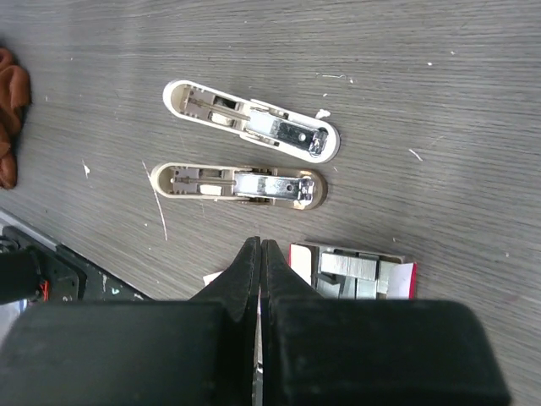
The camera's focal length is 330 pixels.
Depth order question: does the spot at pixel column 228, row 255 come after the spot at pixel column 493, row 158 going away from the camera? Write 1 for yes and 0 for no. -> 1
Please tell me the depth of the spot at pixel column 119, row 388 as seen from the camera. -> about 29 millimeters
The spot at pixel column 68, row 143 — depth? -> about 386 millimeters
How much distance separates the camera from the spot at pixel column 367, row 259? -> about 199 millimeters
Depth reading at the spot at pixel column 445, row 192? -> about 184 millimeters
